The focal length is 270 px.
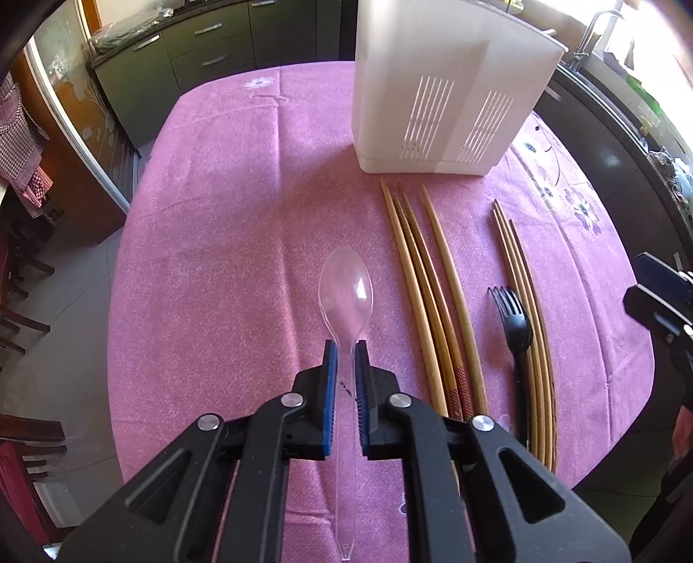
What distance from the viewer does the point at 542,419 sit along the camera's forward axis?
5.46 inches

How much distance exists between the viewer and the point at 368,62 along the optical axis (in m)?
0.12

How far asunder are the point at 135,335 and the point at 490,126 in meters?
0.31

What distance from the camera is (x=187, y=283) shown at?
0.542 feet

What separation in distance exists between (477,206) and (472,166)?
0.04 metres

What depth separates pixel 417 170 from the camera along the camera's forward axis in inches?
8.20

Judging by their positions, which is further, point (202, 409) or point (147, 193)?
point (147, 193)

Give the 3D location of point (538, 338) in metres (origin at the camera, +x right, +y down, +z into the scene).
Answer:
(0.148, 0.042, 0.161)

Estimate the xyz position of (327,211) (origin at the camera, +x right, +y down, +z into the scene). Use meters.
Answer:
(-0.012, -0.054, 0.192)

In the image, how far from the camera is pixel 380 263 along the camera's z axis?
0.586 feet

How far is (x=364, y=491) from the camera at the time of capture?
0.403ft

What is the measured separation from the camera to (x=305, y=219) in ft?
0.62

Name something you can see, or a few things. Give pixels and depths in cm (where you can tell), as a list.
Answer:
- white utensil holder (446, 87): 12.7 cm
- black fork (516, 321): 15.8 cm
- purple tablecloth (225, 243): 17.9 cm
- clear plastic spoon (345, 299)

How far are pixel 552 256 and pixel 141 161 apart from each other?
191.6cm

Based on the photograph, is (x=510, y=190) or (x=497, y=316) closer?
(x=497, y=316)

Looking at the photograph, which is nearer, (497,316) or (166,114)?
(497,316)

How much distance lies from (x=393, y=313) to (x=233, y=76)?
41.4 centimetres

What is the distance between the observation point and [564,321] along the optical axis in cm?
16.9
